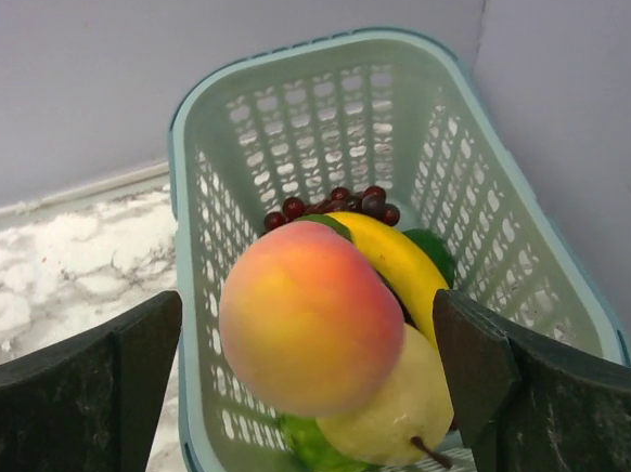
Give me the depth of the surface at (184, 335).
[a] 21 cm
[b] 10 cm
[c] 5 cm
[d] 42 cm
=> [a]
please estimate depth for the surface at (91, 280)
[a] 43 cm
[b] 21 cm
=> [a]
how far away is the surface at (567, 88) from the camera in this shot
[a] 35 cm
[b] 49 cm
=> [a]
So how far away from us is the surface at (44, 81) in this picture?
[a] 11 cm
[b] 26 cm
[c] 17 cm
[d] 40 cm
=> [d]
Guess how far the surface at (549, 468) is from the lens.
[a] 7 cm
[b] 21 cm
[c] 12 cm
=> [a]
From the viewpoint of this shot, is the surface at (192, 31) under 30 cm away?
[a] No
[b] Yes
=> [a]
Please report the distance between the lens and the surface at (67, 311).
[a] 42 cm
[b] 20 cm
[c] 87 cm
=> [a]
